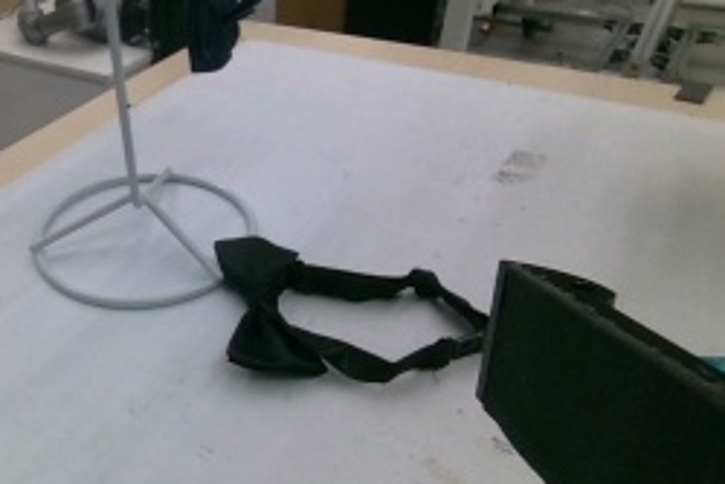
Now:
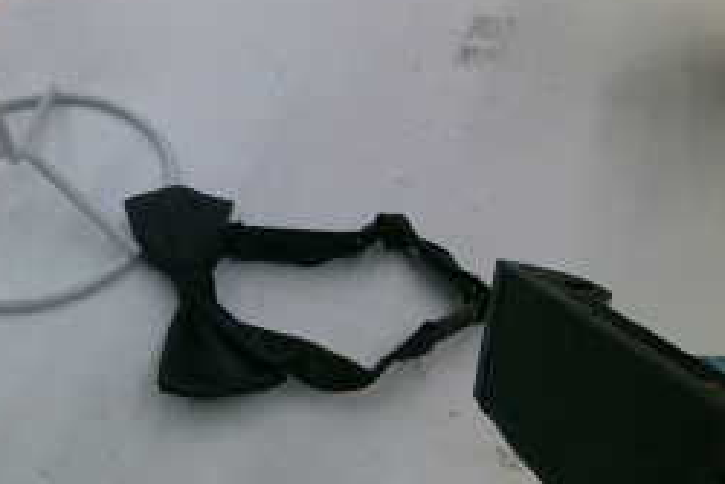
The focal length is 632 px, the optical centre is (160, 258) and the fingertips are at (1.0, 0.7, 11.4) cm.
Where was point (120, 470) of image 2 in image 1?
[190, 416]
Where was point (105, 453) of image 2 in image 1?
[180, 404]
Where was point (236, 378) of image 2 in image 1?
[287, 359]
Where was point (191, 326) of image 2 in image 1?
[256, 322]
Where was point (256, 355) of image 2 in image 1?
[304, 344]
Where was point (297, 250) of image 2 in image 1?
[345, 288]
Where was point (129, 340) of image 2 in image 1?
[207, 334]
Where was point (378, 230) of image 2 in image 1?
[411, 280]
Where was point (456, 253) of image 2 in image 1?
[473, 301]
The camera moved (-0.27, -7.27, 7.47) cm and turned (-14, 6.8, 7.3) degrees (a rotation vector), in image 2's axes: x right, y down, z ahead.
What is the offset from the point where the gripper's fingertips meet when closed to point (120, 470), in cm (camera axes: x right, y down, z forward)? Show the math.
Same point in image 1: (190, 416)
Lens distortion: small
With the camera's turn undone = (190, 416) rotated by (14, -6.8, -7.3) degrees = (125, 258)
Shift in y = 258 - 470 = -212 px
Pixels from centre = 258 - 258 = 0 px
Depth = (focal length * move down - pixels from centre * move ahead) / shift = (632 * (-7.27) - 0 * 7.47) / (-212) = (-4594.64 - 0) / (-212) = -4594.64 / (-212) = 21.7 cm
Right of the camera = (x - centre x) * depth / focal length = (120 - 160) * 21.7 / 632 = -1.4 cm
Down from the camera = (y - centre y) * depth / focal length = (470 - 258) * 21.7 / 632 = 7.3 cm
From the fingertips = (right, down, depth) - fingertips = (-1.4, 7.3, 21.7) - (1.0, 0.7, 11.4) = (-2.4, 6.6, 10.3) cm
If I closed now, would that point be between the fingertips? no
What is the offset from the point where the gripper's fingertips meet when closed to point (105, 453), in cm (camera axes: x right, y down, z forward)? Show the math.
Same point in image 1: (180, 404)
Lens distortion: small
With the camera's turn undone = (180, 404) rotated by (14, -6.8, -7.3) degrees = (113, 249)
Shift in y = 249 - 453 = -204 px
Pixels from centre = 249 - 258 = -9 px
Depth = (focal length * move down - pixels from centre * move ahead) / shift = (632 * (-7.27) - (-9) * 7.47) / (-204) = (-4594.64 - (-67.23)) / (-204) = -4527.41 / (-204) = 22.2 cm
Right of the camera = (x - centre x) * depth / focal length = (105 - 160) * 22.2 / 632 = -1.9 cm
Down from the camera = (y - centre y) * depth / focal length = (453 - 258) * 22.2 / 632 = 6.8 cm
From the fingertips = (right, down, depth) - fingertips = (-1.9, 6.8, 22.2) - (1.0, 0.7, 11.4) = (-2.9, 6.1, 10.8) cm
If I closed now, would that point be between the fingertips? no
